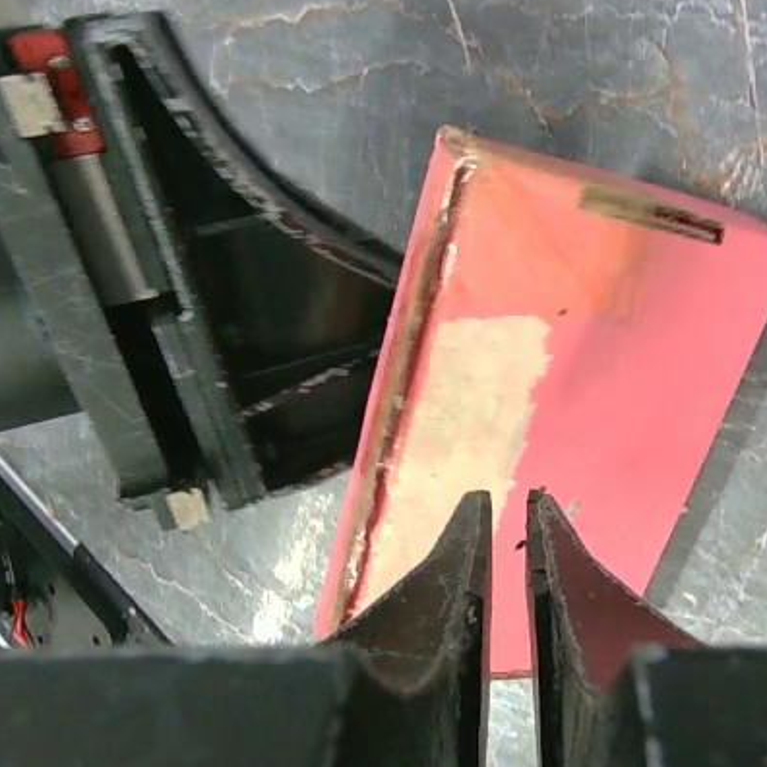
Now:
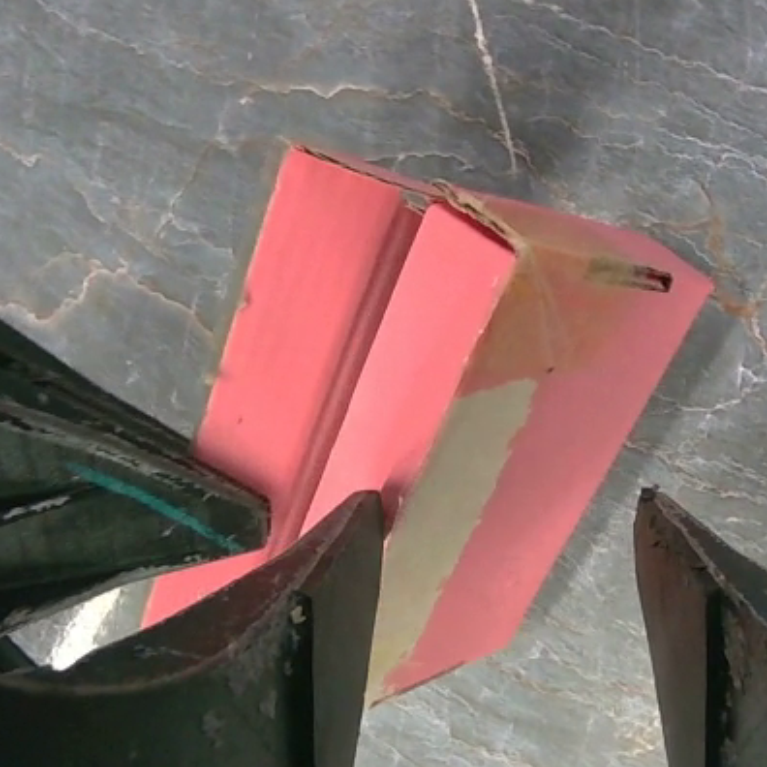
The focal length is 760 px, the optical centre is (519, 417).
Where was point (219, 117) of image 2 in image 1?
[210, 62]
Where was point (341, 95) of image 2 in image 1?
[307, 18]
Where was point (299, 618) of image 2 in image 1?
on the gripper
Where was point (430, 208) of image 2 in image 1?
moved
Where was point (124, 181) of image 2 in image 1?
hidden
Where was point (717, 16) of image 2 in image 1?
out of view
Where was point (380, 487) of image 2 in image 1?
moved
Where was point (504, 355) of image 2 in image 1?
moved
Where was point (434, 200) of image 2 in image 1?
moved
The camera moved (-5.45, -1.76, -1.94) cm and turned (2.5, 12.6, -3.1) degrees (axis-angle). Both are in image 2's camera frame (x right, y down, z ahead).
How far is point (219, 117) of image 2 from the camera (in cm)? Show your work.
Match in image 1: (210, 62)
Lens distortion: small
Corrected for the turn = (210, 62) rotated by (-2.5, -12.6, 3.1) degrees = (24, 39)
Shift in x = 24 - 219 = -195 px
Pixels from centre = 24 - 519 = -495 px
Depth = (focal length * move right - pixels from centre * move ahead) / shift = (760 * (-5.45) - (-495) * (-1.94)) / (-195) = (-4142 - 960.3) / (-195) = -5102.3 / (-195) = 26.2 cm
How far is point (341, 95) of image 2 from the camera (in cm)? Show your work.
Match in image 1: (307, 18)
Lens distortion: small
Corrected for the turn = (307, 18) rotated by (-2.5, -12.6, 3.1) degrees = (143, 11)
Shift in x = 143 - 341 = -198 px
Pixels from centre = 143 - 519 = -376 px
Depth = (focal length * move right - pixels from centre * move ahead) / shift = (760 * (-5.45) - (-376) * (-1.94)) / (-198) = (-4142 - 729.44) / (-198) = -4871.44 / (-198) = 24.6 cm
